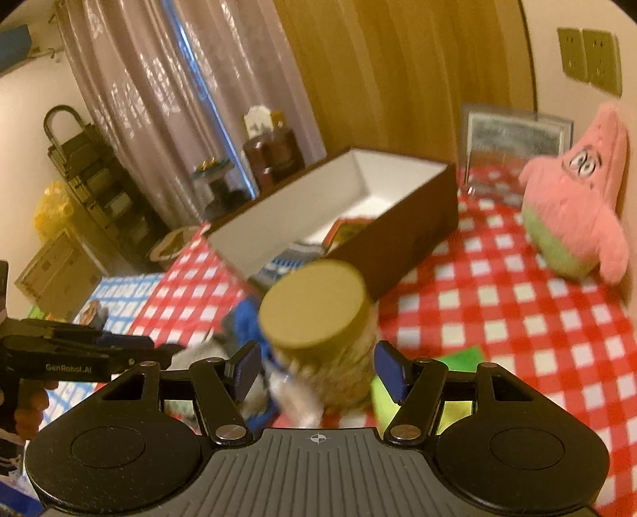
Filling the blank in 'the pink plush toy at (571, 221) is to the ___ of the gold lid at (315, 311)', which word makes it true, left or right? Right.
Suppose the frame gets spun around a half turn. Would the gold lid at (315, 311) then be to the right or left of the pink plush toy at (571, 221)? Right.
